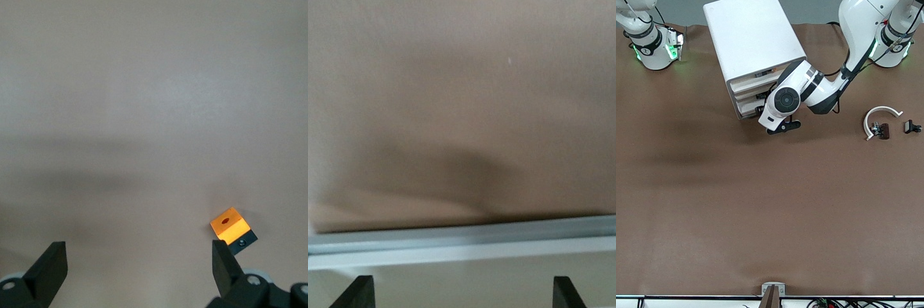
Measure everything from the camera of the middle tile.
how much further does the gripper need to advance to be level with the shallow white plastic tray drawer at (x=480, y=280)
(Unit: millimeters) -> Approx. 55 mm.
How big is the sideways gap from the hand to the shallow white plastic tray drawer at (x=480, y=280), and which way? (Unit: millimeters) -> 9 mm right.
